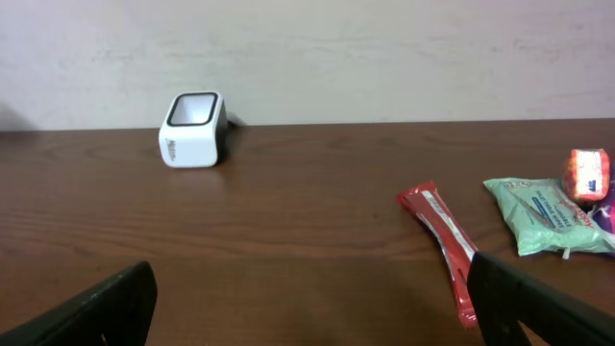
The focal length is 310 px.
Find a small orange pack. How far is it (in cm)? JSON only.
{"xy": [586, 168], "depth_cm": 33.0}
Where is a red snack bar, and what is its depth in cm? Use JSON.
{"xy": [419, 198], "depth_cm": 37.7}
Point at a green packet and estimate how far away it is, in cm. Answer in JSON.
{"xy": [552, 226], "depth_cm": 31.3}
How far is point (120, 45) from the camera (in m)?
0.550
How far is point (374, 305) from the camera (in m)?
0.273
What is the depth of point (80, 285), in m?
0.308
